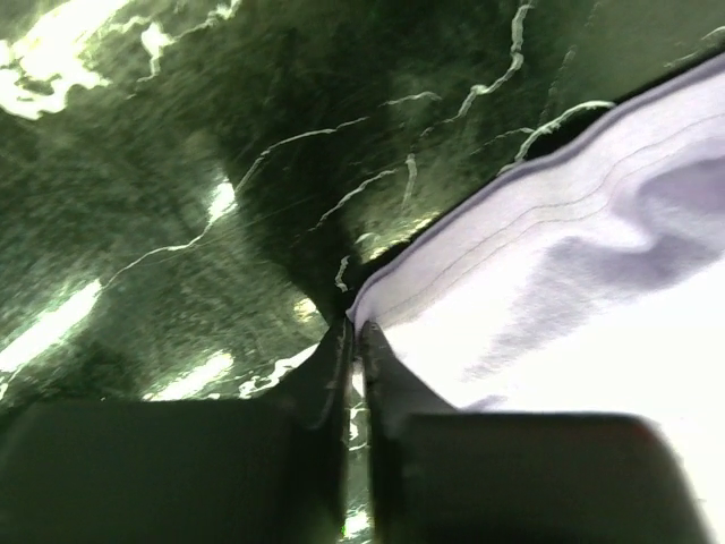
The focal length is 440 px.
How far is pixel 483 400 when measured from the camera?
0.604 ft

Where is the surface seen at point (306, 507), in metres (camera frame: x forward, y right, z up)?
(0.057, -0.007, -0.030)

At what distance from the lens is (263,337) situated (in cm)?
14.9

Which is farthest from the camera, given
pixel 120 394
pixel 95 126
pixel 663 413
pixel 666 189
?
pixel 663 413

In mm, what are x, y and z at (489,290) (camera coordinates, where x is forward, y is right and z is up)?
(151, 43, -5)

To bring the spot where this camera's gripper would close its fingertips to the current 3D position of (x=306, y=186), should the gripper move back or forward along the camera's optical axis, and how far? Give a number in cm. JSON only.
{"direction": "back", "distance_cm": 3.1}

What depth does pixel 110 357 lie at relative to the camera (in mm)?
145

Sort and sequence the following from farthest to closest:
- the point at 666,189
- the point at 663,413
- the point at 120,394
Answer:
the point at 663,413, the point at 120,394, the point at 666,189

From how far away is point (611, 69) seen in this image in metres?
0.110

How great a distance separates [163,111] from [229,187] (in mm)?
23

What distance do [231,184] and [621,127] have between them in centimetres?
10.6

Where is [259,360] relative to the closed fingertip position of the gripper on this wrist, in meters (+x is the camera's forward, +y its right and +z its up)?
(0.007, -0.035, -0.011)

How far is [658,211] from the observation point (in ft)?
0.445

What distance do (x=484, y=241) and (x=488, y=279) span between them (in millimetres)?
16

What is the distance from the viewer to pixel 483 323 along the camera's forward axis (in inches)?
6.26

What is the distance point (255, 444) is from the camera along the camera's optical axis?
0.035 metres

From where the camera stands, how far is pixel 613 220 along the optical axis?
137mm

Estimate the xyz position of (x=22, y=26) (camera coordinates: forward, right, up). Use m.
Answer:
(0.088, -0.069, 0.050)

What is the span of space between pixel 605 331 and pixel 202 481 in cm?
16.8

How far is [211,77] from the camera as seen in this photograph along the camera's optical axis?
0.098 m

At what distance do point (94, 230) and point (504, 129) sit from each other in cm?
11.2

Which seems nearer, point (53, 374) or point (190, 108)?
point (190, 108)

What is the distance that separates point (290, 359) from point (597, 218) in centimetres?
11.2

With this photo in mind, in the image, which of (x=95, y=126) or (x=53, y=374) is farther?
(x=53, y=374)

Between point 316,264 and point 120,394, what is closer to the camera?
point 316,264

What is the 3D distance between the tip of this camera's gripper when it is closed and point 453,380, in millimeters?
51

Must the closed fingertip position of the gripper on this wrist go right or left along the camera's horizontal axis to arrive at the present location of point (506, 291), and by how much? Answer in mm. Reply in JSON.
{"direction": "right", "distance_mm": 51}
